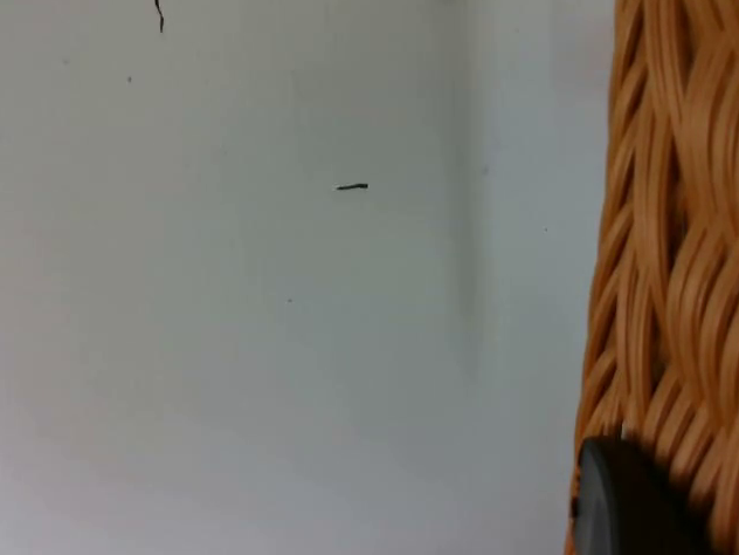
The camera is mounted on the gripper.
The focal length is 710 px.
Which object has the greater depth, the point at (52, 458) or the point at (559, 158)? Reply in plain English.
For the point at (52, 458) versus the point at (559, 158), the deeper object is the point at (559, 158).

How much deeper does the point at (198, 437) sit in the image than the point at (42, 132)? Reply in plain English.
How much farther the point at (198, 437) is than the point at (42, 132) from the camera: 0.041 metres.

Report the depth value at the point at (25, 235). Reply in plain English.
From where the picture was taken, the point at (25, 235) is about 0.266 metres away.

